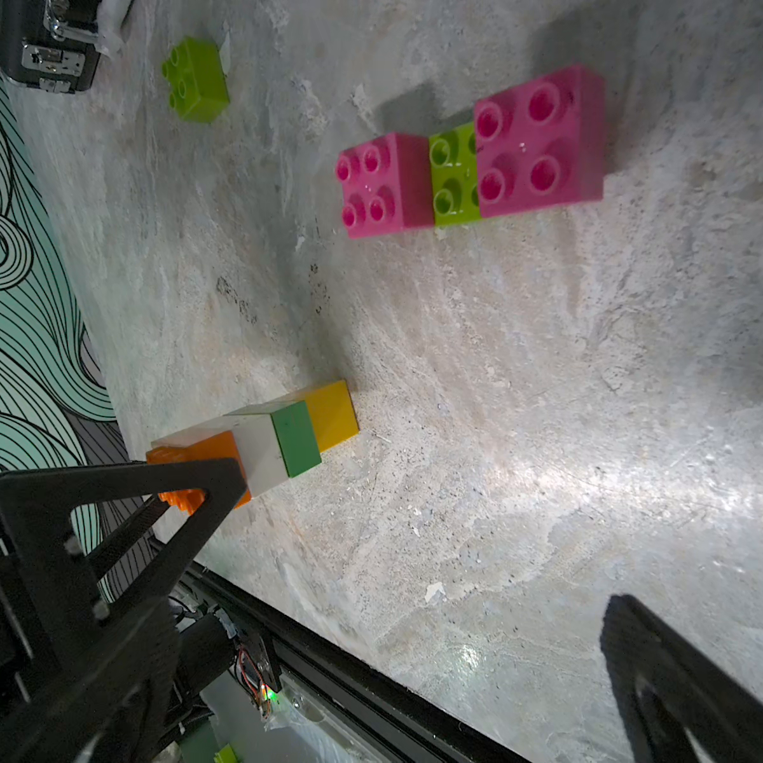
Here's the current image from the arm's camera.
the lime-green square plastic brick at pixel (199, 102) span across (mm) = 31
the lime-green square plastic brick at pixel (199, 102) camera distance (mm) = 253
